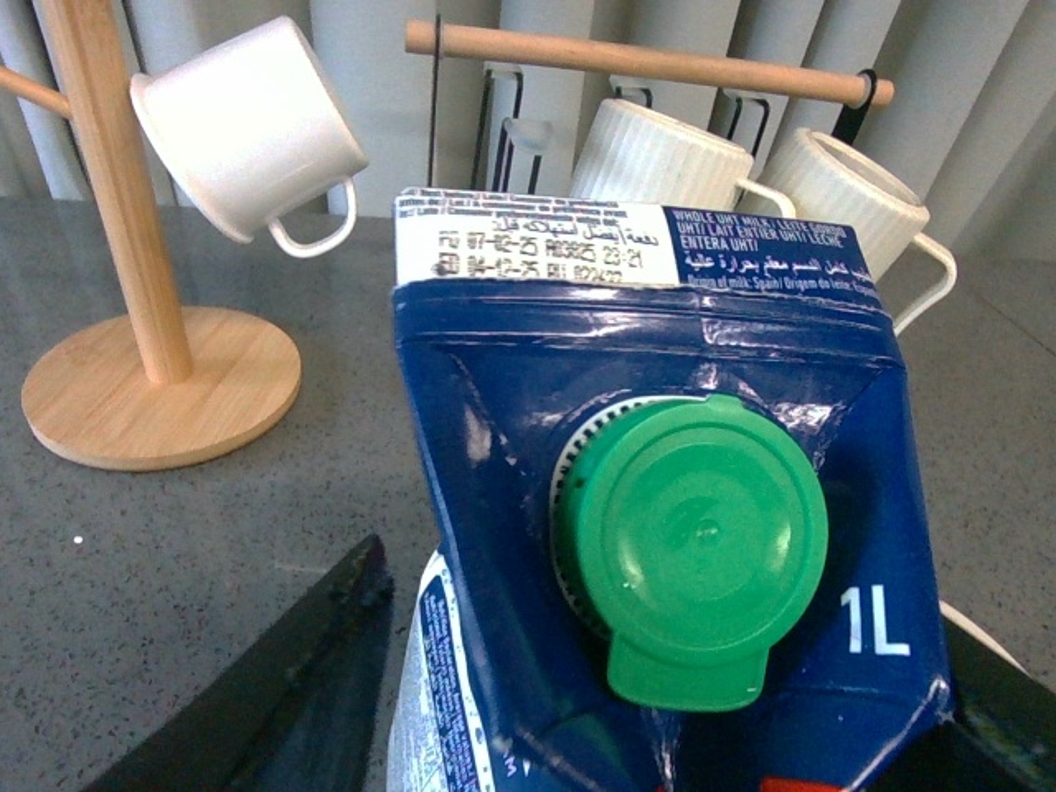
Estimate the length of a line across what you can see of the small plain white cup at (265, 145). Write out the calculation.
Physical size ≈ 6.7 cm
Endpoints: (182, 187), (340, 108)
Size in the image = √((340 − 182)² + (187 − 108)²) = 177 px
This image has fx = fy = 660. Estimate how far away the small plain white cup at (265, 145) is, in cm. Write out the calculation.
Depth = focal length × physical size / size in the image = 660 × 6.7 / 177 = 25.0 cm
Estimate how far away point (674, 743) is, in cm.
7.1
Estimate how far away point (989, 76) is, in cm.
52.7
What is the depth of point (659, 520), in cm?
6.8
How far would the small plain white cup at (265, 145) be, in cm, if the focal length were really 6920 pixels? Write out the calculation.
Depth = focal length × physical size / size in the image = 6920 × 6.7 / 177 = 261.9 cm
